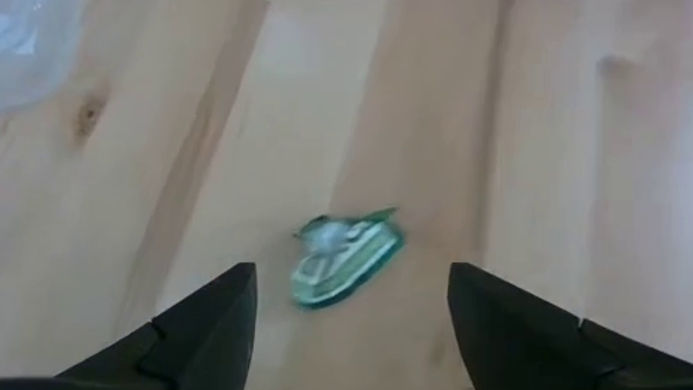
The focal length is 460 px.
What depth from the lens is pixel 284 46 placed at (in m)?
0.18

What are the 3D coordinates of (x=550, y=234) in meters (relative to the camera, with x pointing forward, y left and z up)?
(0.162, -0.070, -0.014)

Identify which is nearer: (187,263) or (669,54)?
(187,263)

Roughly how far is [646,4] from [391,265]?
158 mm

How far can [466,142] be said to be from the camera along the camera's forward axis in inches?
6.71

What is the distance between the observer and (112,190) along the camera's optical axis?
0.15 m

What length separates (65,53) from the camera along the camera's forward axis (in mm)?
167

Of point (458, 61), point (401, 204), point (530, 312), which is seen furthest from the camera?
point (458, 61)

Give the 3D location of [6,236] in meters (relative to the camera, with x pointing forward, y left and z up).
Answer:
(0.143, 0.111, -0.013)

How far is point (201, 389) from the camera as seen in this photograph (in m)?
0.07

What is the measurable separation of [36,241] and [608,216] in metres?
0.19

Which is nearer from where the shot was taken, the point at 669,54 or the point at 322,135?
the point at 322,135

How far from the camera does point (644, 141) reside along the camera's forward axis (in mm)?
178

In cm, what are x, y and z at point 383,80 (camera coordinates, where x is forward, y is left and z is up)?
(17.6, -1.4, 4.3)

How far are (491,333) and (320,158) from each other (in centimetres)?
9.2

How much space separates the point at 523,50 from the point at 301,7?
0.293 feet

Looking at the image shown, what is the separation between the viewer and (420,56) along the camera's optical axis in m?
0.18

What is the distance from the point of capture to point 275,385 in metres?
0.14

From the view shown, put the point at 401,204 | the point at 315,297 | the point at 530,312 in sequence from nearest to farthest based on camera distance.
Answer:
1. the point at 530,312
2. the point at 315,297
3. the point at 401,204

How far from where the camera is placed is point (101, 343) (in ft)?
0.44

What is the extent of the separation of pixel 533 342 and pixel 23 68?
0.614 feet

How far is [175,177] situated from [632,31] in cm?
19.0

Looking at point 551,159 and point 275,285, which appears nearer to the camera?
point 275,285
